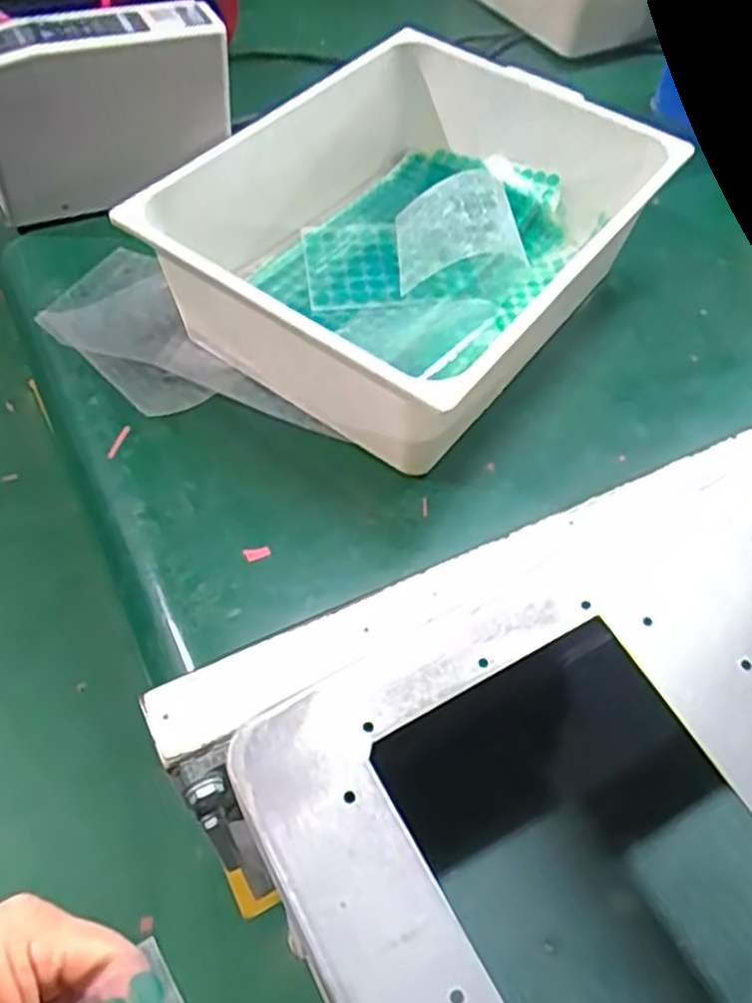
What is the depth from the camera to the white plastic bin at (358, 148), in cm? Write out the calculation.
Edge pixels: (533, 73), (254, 381)
Physical size parallel to the image plane: about 33.5 cm
Size in pixels = sqrt((533 - 254)^2 + (381 - 73)^2) = 416 px
Focal length: about 790 px
Depth = focal length * physical size / size in pixels = 790 * 33.5 / 416 = 63.6 cm
